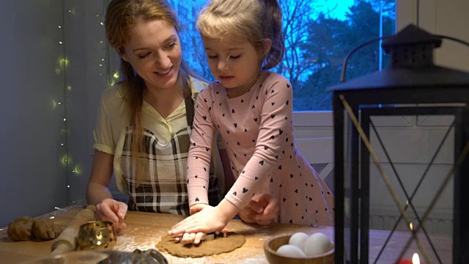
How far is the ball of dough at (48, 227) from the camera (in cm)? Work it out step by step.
Endpoints: (31, 229), (62, 229)
Physical size ≈ 8.0 cm
Size in the image = 62 − 31 = 31 px
Focal length ≈ 460 px
Distance = focal length × physical size / size in the image = 460 × 8.0 / 31 = 118.7 cm
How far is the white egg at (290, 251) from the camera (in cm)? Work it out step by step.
Endpoints: (276, 251), (305, 255)
Physical size ≈ 5.5 cm
Size in the image = √((305 − 276)² + (255 − 251)²) = 29 px
Distance = focal length × physical size / size in the image = 460 × 5.5 / 29 = 87.2 cm
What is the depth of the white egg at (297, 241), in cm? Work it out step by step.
Endpoints: (307, 234), (302, 251)
Physical size ≈ 3.6 cm
Size in the image = √((307 − 302)² + (251 − 234)²) = 18 px
Distance = focal length × physical size / size in the image = 460 × 3.6 / 18 = 92.0 cm
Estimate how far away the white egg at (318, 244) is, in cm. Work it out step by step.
Endpoints: (304, 244), (332, 244)
Physical size ≈ 5.3 cm
Size in the image = 332 − 304 = 28 px
Distance = focal length × physical size / size in the image = 460 × 5.3 / 28 = 87.1 cm
